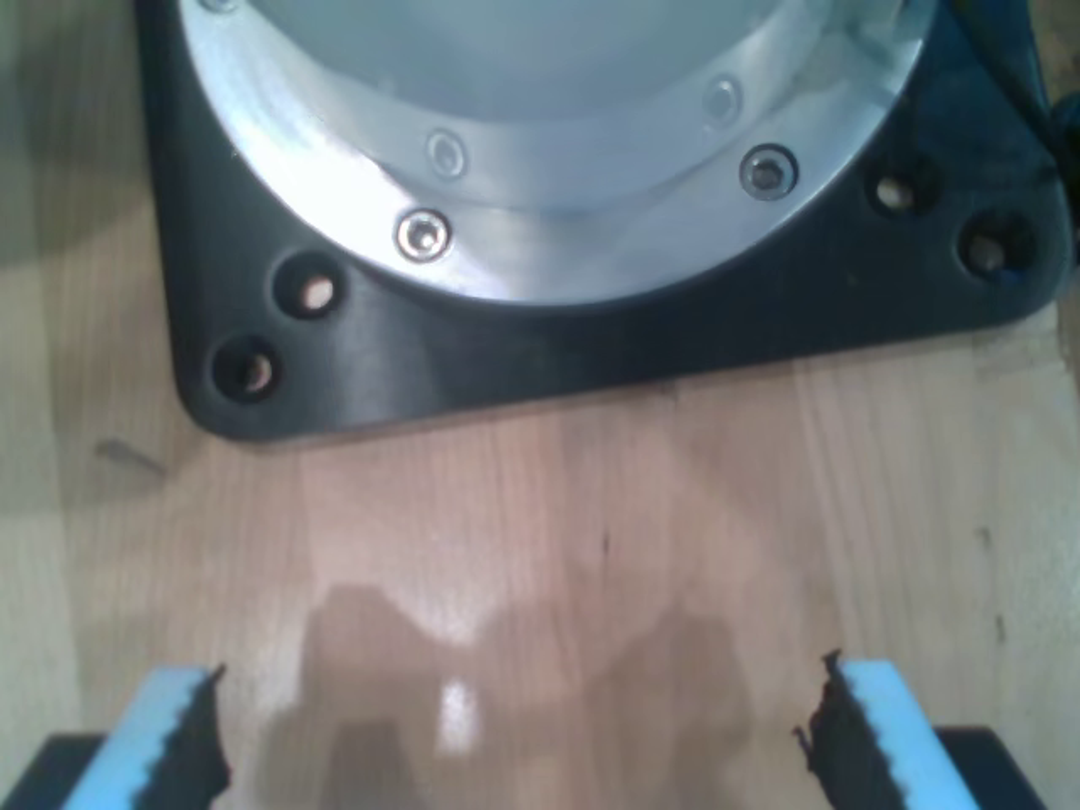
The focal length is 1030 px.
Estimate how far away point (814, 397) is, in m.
0.168
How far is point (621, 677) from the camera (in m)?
0.167
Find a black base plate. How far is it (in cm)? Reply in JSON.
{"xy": [849, 277], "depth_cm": 16.5}
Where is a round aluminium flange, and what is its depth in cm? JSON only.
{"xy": [586, 142], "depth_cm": 10.9}
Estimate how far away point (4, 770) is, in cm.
17.6
